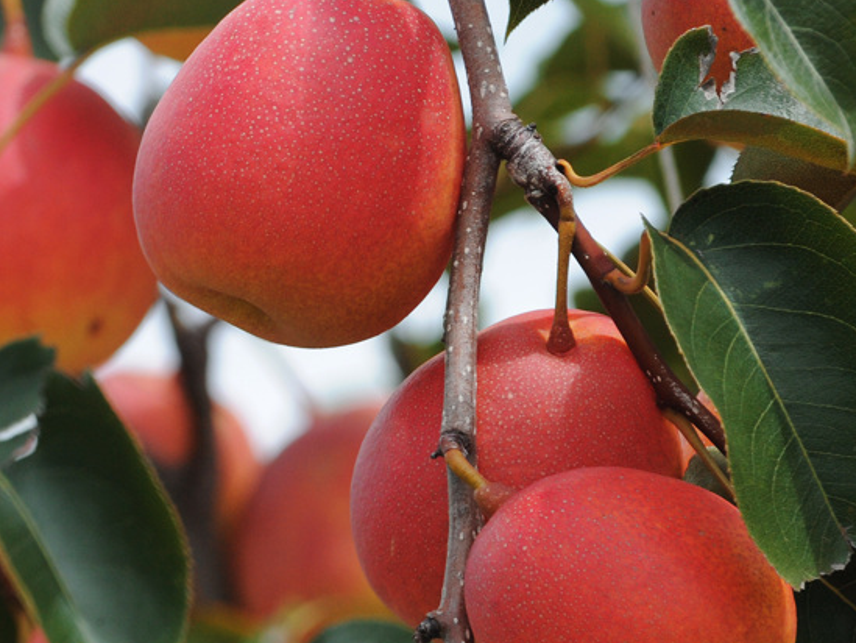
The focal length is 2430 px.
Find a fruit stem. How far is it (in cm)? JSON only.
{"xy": [562, 281], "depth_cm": 47.8}
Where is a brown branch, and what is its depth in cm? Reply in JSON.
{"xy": [473, 189], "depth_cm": 48.4}
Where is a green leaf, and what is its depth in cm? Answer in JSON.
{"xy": [799, 369], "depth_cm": 44.8}
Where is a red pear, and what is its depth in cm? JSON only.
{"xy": [304, 166], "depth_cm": 48.2}
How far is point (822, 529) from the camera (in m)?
0.441
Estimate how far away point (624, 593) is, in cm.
44.4
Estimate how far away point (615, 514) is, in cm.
44.9
